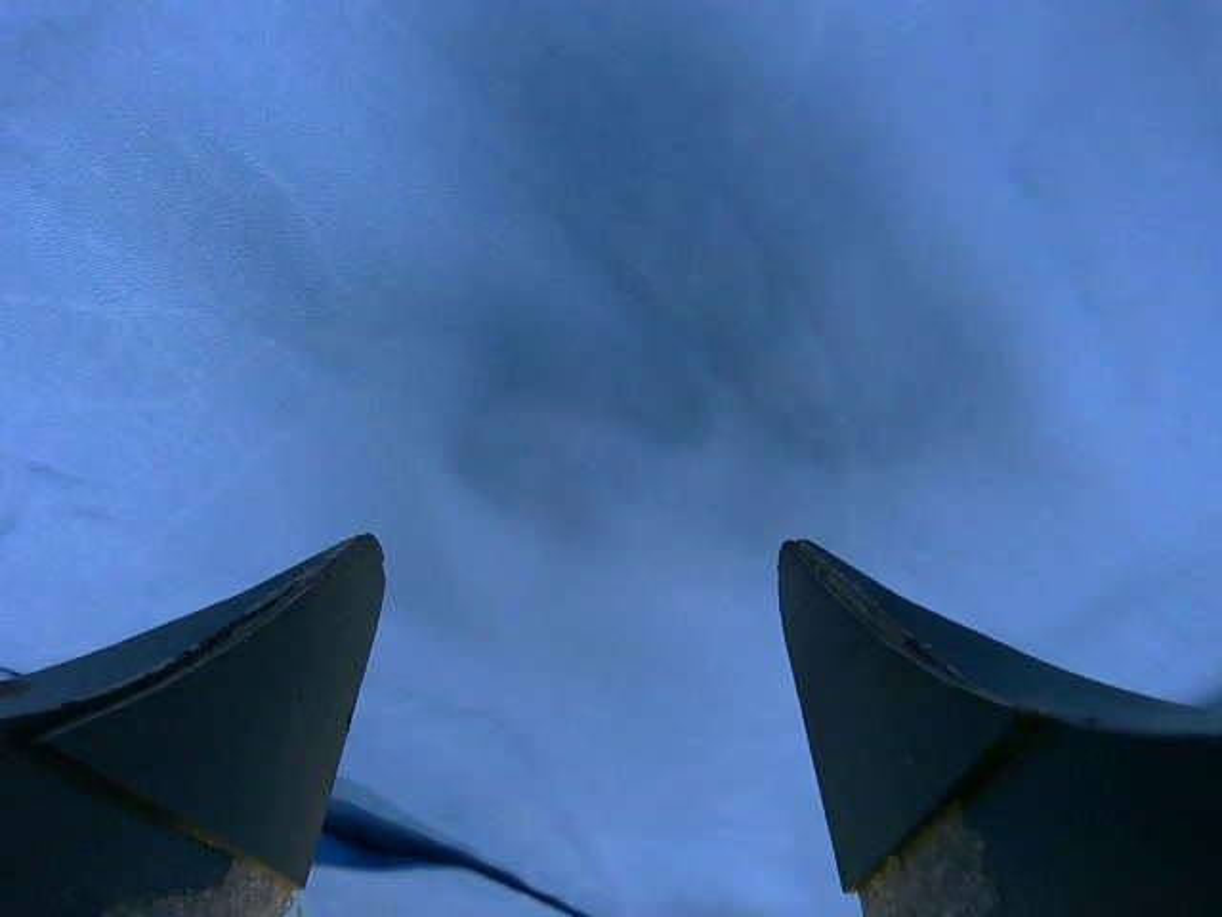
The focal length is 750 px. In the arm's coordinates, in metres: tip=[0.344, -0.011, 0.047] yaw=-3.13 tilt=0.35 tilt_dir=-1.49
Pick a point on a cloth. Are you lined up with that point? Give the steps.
Cloth: at (592, 300)
Going straight down, the gripper lands at: (592, 460)
Error right in the image ≈ 0.000 m
Error up in the image ≈ 0.040 m
Image right, in the arm's axes = (cos(yaw), sin(yaw)) = (cos(-3.13), sin(-3.13)) = (-1.000, -0.012)
Image up, in the arm's axes = (-sin(yaw), cos(yaw)) = (0.012, -1.000)
Move = error right × image right + error up × image up = 0.000 × (-1.000, -0.012) + 0.040 × (0.012, -1.000) = (0.000, -0.040) m
New position = tip + move = (0.344, -0.011) + (0.000, -0.040) = (0.344, -0.051) m
Distance to move = √(0.000² + (-0.040)²) = 0.040 m
Lined up (within 0.02 m)? 0.040 ≥ 0.02, so no
